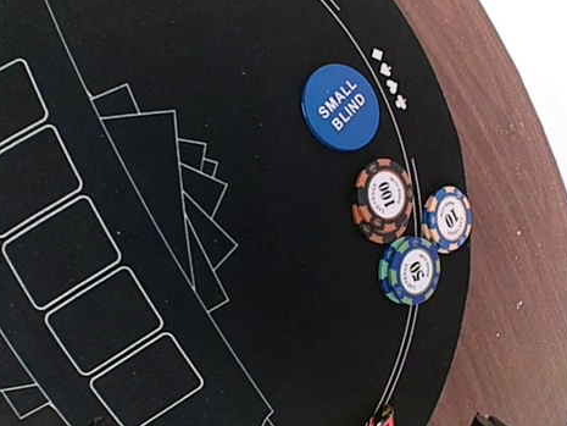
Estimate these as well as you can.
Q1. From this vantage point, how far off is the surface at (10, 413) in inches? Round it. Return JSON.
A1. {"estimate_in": 6}

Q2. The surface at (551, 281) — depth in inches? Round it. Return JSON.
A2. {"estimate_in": 13}

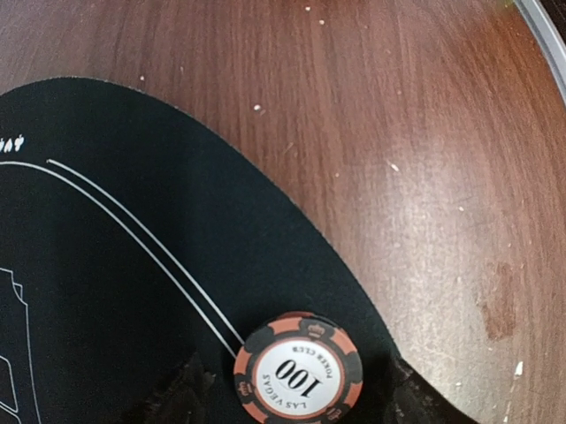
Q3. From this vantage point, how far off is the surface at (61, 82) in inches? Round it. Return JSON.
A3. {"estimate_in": 5}

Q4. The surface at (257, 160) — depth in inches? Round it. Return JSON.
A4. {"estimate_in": 4}

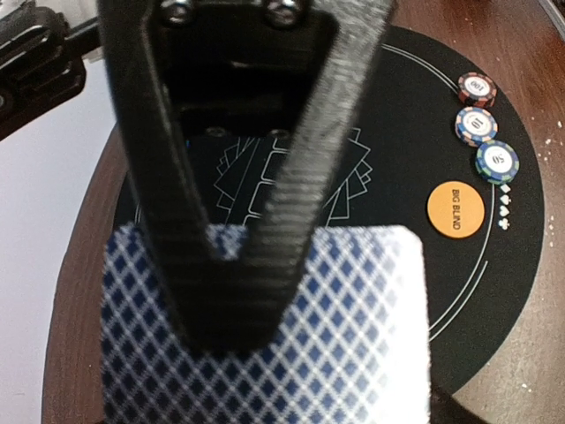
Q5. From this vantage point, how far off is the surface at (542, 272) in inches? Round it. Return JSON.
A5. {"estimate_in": 7}

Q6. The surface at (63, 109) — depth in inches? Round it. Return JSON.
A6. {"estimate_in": 14}

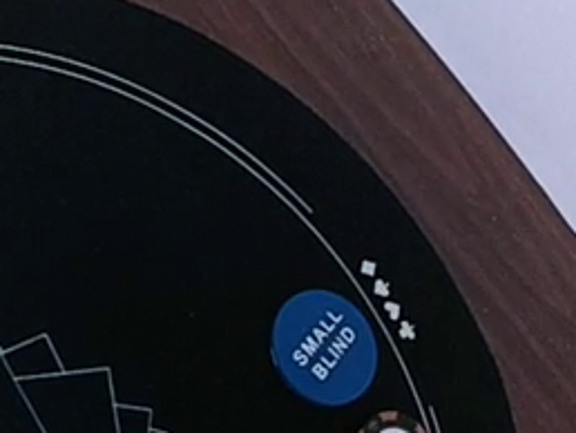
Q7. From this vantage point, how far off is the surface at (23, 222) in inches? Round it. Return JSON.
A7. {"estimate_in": 11}

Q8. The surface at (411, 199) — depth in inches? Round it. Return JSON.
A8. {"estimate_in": 15}

